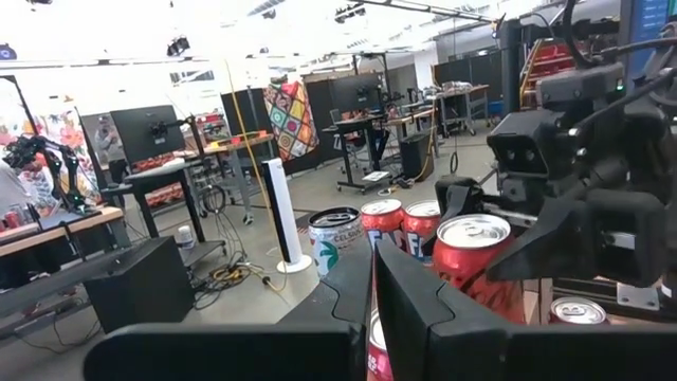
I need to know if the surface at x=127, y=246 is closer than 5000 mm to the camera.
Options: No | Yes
Yes
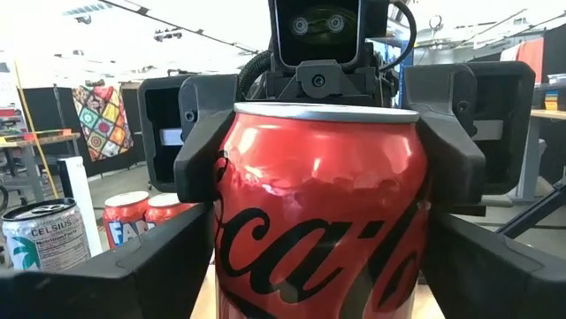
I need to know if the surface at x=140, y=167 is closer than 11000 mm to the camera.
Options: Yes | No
Yes
